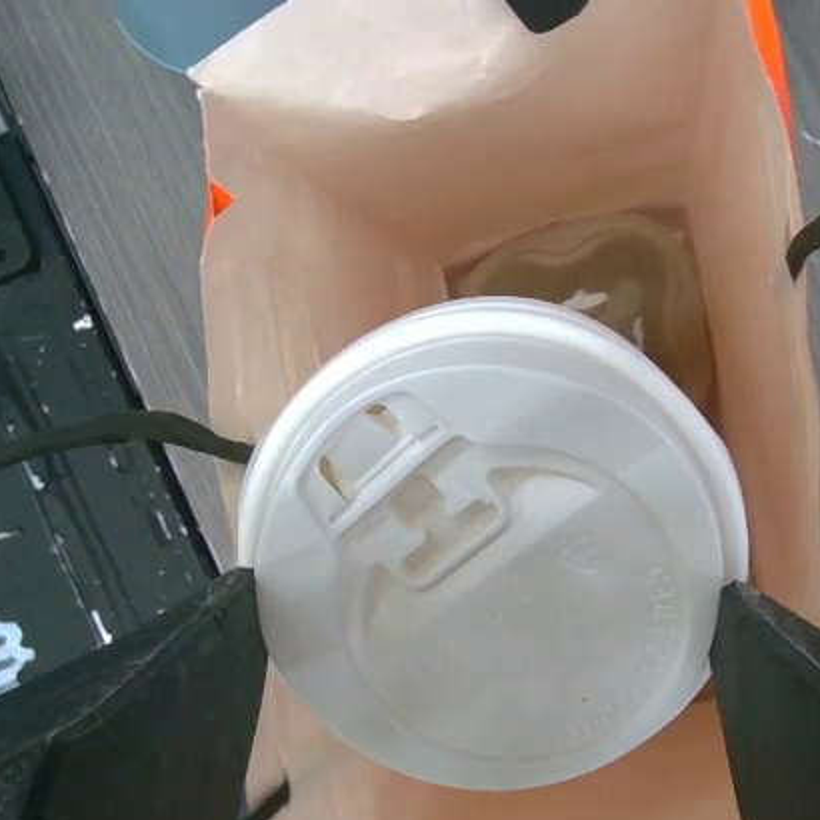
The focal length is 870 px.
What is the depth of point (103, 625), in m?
0.425
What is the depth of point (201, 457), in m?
0.432
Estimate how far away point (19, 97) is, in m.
0.431
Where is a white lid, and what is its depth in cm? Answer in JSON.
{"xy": [491, 549], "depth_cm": 14.1}
